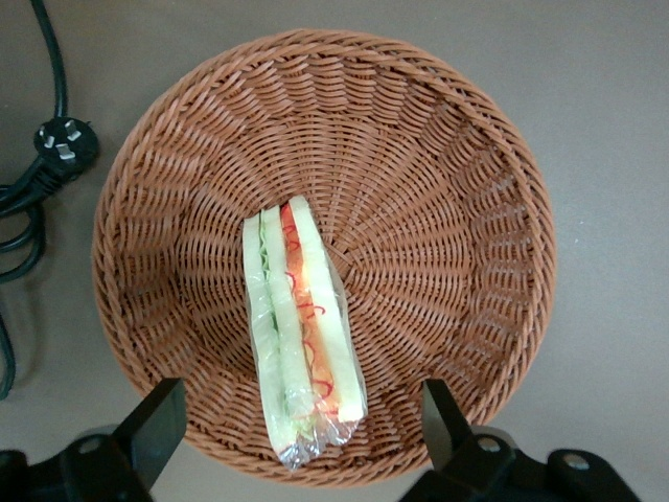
(1) Distance to the surface at (491, 133) exceeds distance to the surface at (479, 446) by how much? Give it in millimeters. A rough figure will do. Format: JSON
Solution: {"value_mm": 133}
(2) How far is the surface at (555, 176) from where the picture was taken? Give it in millimeters. A rough figure will do. Format: JSON
Solution: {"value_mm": 302}
(3) Measure the surface at (494, 311) to the surface at (510, 278), straight line. Give it in millimeters. A rough figure will do. Format: JSON
Solution: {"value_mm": 26}
(4) Distance, the surface at (491, 133) to the surface at (116, 344)? Give it in millimeters. A rough figure will do. Format: JSON
Solution: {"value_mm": 272}
